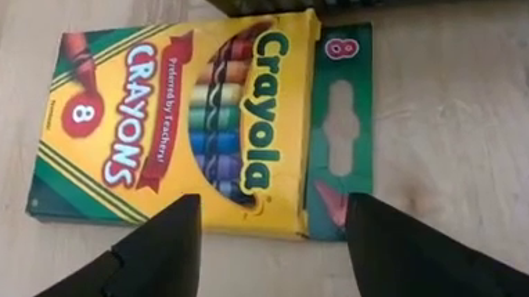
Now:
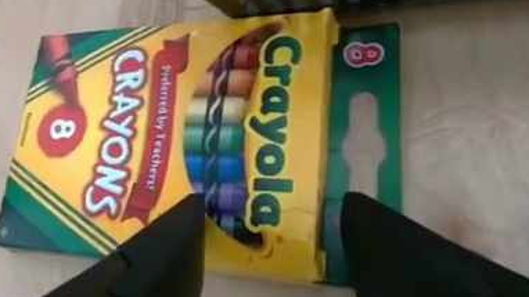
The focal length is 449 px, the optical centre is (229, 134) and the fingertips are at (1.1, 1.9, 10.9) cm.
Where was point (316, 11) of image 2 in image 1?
[301, 11]
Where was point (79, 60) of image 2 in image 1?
[96, 54]
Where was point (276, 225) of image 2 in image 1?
[266, 188]
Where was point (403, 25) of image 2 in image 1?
[375, 23]
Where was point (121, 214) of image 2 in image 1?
[135, 184]
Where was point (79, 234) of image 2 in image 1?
[101, 202]
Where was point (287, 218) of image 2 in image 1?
[275, 182]
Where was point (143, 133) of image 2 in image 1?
[153, 115]
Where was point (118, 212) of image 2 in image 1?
[133, 182]
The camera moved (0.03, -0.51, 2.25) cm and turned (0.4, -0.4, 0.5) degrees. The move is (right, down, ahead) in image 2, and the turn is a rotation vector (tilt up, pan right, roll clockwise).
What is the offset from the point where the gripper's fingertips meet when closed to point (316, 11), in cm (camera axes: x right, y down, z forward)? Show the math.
Same point in image 1: (301, 11)
Lens distortion: small
Without the rotation = (301, 11) rotated by (-0.4, 0.4, -0.5) degrees = (303, 14)
Shift in x = 303 − 316 = -13 px
Pixels from centre = 303 − 229 = 74 px
Depth = (focal length × move right − pixels from centre × move ahead) / shift = (449 × 0.03 − 74 × 2.25) / (-13) = (13.47 − 166.5) / (-13) = -153.03 / (-13) = 11.8 cm
Right of the camera = (x − centre x) × depth / focal length = (316 − 229) × 11.8 / 449 = 2.3 cm
Down from the camera = (y − centre y) × depth / focal length = (11 − 134) × 11.8 / 449 = -3.2 cm
From the fingertips = (right, down, depth) − fingertips = (2.3, -3.2, 11.8) − (1.1, 1.9, 10.9) = (1.2, -5.1, 0.9) cm
Between the fingers? no
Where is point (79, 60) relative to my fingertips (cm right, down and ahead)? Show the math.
Same point in image 1: (96, 54)
Lens distortion: small
Without the rotation = (96, 54) rotated by (-0.4, 0.4, -0.5) degrees = (99, 59)
Shift in x = 99 − 79 = 20 px
Pixels from centre = 99 − 229 = -130 px
Depth = (focal length × move right − pixels from centre × move ahead) / shift = (449 × 0.03 − (-130) × 2.25) / 20 = (13.47 − (-292.5)) / 20 = 305.97 / 20 = 15.3 cm
Right of the camera = (x − centre x) × depth / focal length = (79 − 229) × 15.3 / 449 = -5.1 cm
Down from the camera = (y − centre y) × depth / focal length = (60 − 134) × 15.3 / 449 = -2.5 cm
From the fingertips = (right, down, depth) − fingertips = (-5.1, -2.5, 15.3) − (1.1, 1.9, 10.9) = (-6.2, -4.4, 4.4) cm
Between the fingers? no
